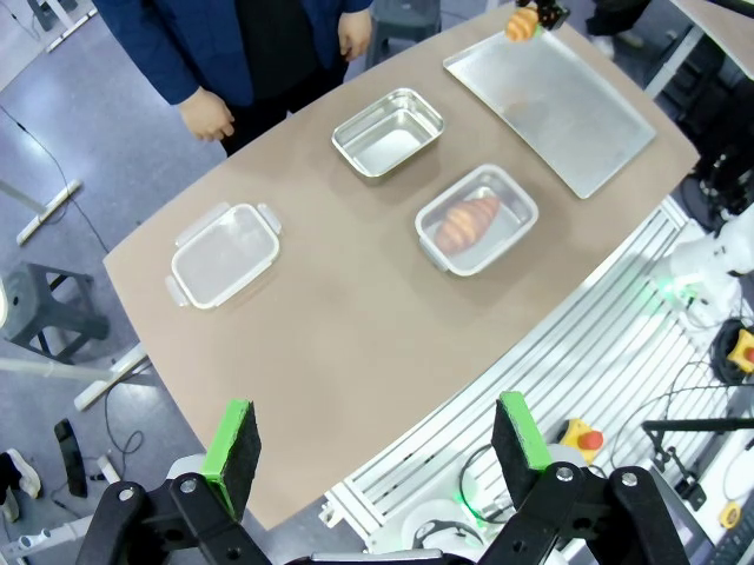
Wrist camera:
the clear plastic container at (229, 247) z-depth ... 72 cm
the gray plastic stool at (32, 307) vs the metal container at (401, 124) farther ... the gray plastic stool
